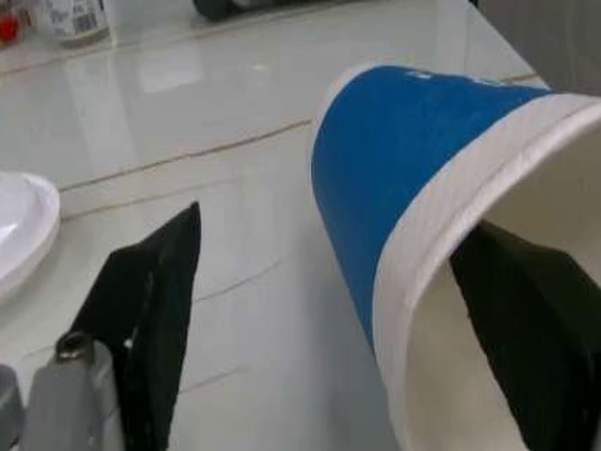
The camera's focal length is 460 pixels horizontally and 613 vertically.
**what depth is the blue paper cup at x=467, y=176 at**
113 millimeters

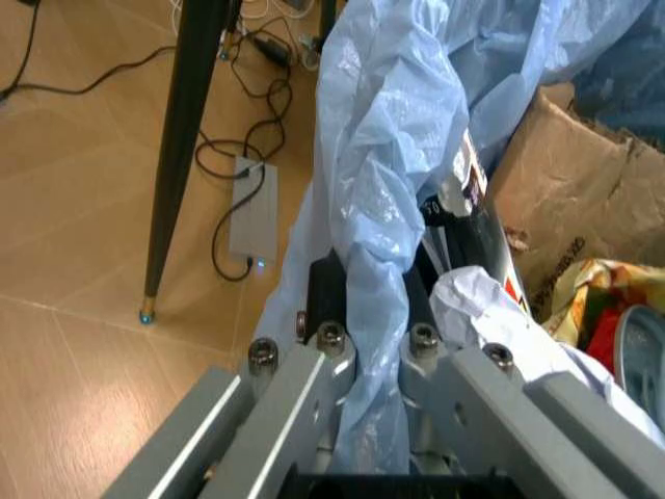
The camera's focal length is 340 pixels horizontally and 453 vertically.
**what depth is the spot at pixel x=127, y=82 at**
1031 millimeters

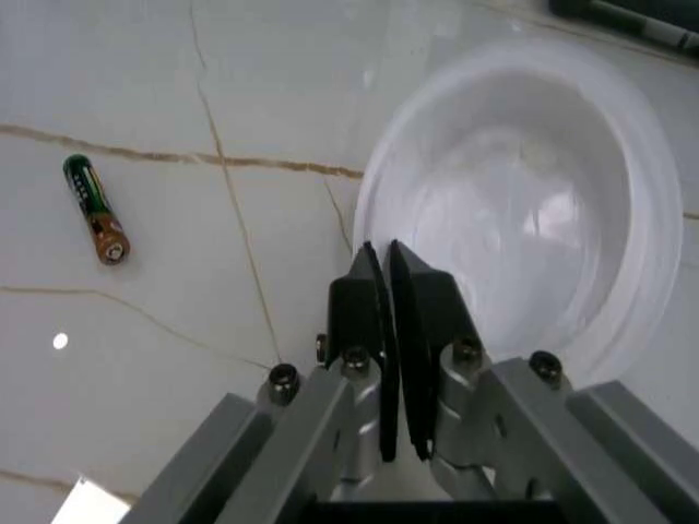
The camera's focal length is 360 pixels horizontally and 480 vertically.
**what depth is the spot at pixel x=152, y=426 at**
103 millimeters

